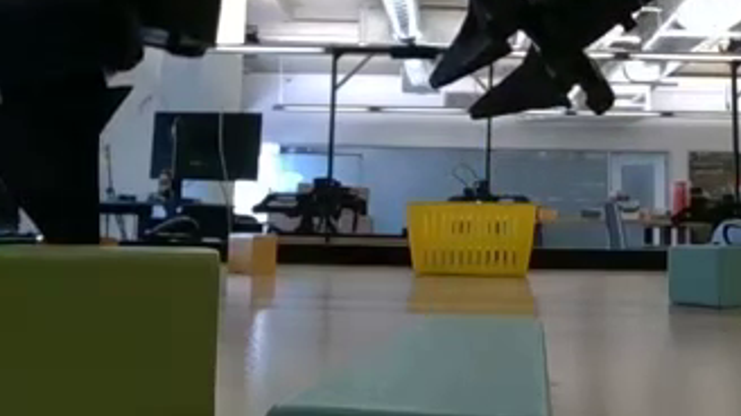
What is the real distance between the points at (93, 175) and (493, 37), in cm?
28.0
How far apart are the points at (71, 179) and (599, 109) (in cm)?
40.3
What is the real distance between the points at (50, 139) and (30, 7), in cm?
7.0
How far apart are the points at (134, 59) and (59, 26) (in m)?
0.024
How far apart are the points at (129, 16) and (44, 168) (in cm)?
8.0
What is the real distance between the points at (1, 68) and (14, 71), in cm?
0.4
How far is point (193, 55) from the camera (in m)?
0.370
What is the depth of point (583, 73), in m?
0.592
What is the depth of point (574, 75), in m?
0.593
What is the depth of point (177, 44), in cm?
35.3
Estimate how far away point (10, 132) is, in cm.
27.5
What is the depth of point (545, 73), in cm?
57.5
